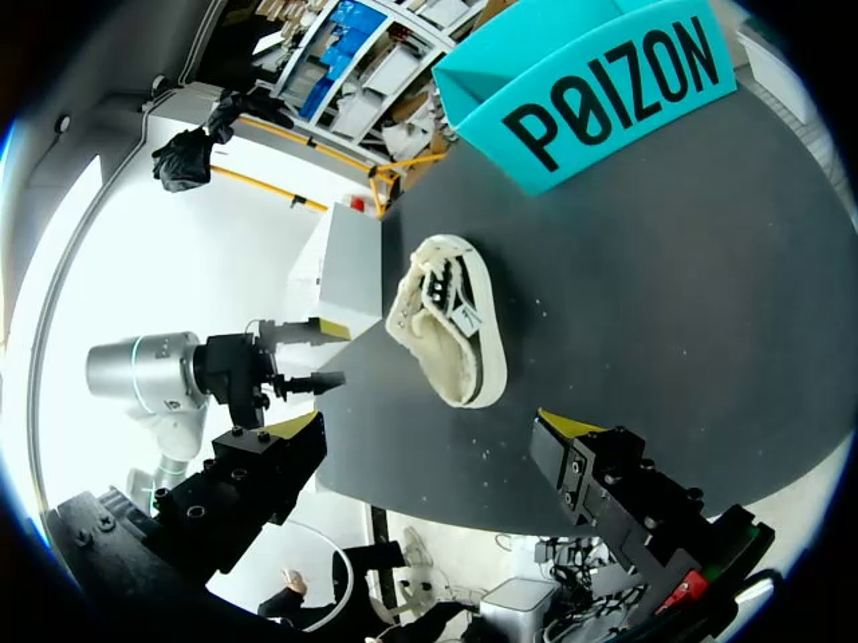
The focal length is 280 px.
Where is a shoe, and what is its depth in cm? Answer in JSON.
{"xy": [449, 323], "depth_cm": 29.8}
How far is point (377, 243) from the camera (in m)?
0.666
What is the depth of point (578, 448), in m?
0.071
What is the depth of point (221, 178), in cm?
153.9
